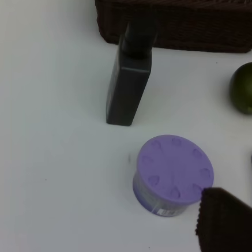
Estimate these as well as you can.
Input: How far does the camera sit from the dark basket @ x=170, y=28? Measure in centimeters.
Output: 48.4 centimeters
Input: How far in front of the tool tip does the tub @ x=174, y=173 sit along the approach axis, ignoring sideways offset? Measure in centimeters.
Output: 19.4 centimeters
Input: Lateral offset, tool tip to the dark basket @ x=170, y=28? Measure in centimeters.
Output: 12.2 centimeters to the right
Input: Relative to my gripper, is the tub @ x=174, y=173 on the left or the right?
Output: Right
